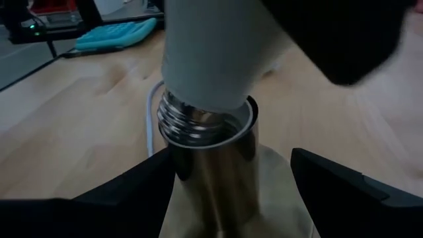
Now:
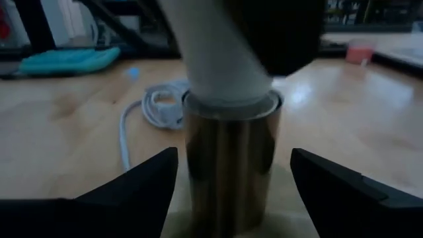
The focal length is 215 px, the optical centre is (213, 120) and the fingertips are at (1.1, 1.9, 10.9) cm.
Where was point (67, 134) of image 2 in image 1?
[105, 109]
